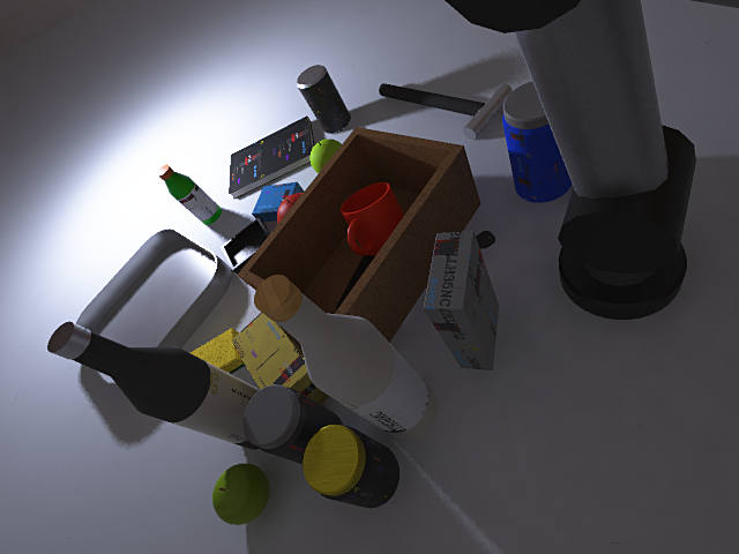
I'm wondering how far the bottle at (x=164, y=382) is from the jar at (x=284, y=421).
129 millimeters
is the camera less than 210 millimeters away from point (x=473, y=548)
no
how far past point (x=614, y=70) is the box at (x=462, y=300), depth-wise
111 millimeters
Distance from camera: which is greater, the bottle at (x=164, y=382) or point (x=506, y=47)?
point (x=506, y=47)
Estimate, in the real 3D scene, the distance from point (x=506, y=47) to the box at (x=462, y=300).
664 millimeters
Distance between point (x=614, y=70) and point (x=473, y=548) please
441 millimeters
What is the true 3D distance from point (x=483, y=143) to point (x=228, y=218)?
534 millimeters
